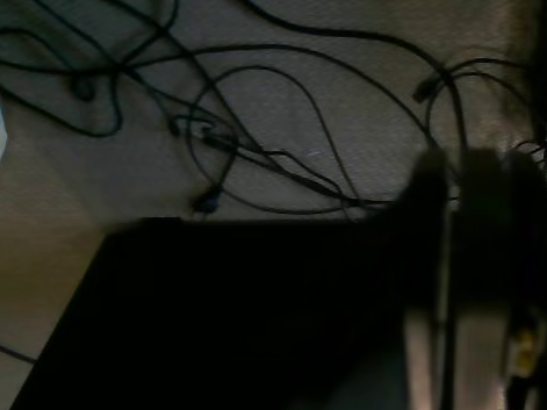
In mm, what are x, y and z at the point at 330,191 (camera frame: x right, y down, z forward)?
(70, -17, 775)

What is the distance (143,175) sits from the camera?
84.1 cm

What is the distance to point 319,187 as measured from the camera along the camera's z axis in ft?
2.535

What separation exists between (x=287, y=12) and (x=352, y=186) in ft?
0.711

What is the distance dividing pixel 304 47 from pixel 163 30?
14.1 cm

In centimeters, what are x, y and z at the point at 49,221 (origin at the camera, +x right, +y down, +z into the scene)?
(-27.6, 2.4, 94.2)

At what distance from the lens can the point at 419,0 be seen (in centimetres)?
59.3

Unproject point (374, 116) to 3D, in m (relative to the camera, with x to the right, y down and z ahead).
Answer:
(0.110, -0.096, 0.690)

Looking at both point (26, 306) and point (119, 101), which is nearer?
point (119, 101)

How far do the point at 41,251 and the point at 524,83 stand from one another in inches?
27.44

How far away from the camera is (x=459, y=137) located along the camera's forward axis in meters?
0.674

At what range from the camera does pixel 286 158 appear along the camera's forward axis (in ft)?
2.497

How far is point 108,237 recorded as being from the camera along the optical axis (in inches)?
36.55

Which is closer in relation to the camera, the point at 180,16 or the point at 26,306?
the point at 180,16

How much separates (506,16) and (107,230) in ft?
1.935

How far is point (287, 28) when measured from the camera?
0.653 meters

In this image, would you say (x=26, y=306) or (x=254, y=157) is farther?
(x=26, y=306)

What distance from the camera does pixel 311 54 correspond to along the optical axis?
0.664 m

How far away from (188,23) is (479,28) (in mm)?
286

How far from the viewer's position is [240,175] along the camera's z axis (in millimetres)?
795

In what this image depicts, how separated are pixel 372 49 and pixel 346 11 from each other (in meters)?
0.044
